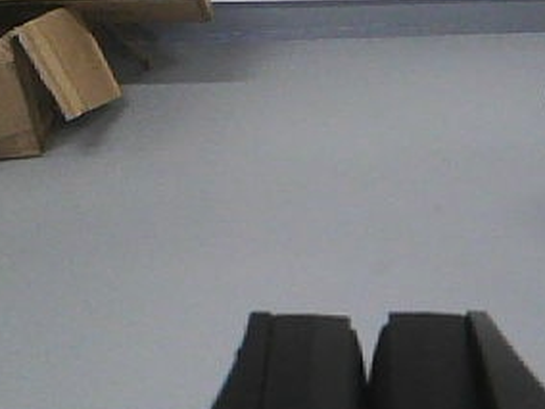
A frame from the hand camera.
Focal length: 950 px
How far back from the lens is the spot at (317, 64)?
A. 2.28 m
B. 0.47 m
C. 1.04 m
A

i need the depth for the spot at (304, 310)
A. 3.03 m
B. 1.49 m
B

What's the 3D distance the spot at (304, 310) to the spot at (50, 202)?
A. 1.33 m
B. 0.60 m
B

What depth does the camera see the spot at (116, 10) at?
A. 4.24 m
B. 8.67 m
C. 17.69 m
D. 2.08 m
D

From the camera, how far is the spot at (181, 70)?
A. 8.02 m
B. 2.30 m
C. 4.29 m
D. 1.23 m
B

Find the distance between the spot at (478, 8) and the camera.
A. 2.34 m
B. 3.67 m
A

